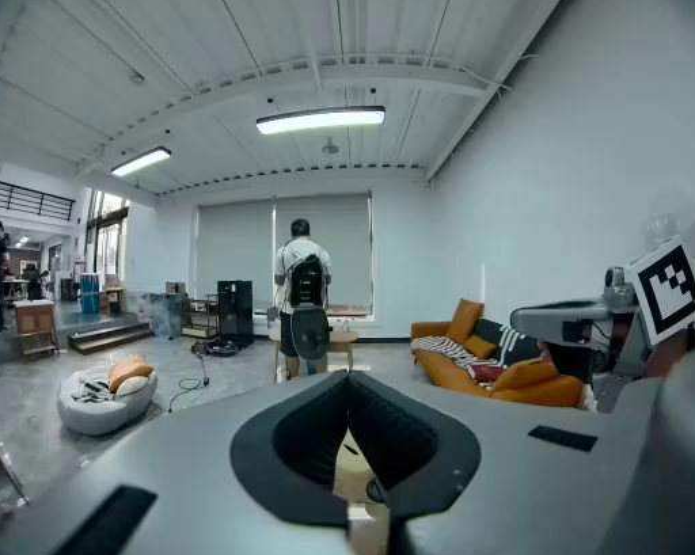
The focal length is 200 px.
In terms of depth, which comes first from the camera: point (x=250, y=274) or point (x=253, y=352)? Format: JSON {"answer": "point (x=253, y=352)"}
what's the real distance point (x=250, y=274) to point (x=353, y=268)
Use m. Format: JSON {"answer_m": 1.95}
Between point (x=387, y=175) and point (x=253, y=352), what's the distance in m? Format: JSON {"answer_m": 3.60}
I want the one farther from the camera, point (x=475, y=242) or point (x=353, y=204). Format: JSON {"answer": "point (x=353, y=204)"}
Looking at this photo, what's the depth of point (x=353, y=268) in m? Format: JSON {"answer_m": 3.61}
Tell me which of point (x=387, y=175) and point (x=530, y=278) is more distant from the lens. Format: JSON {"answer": "point (x=387, y=175)"}
